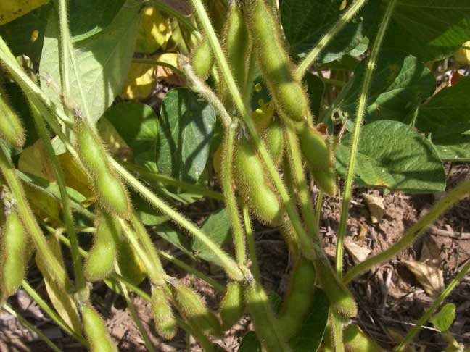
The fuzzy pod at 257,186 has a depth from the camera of 35.3 cm.
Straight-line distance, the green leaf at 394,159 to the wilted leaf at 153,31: 19.7 cm.
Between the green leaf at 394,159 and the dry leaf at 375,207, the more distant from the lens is the dry leaf.
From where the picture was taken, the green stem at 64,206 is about 39.4 cm away.
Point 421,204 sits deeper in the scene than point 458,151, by 12.2 cm.
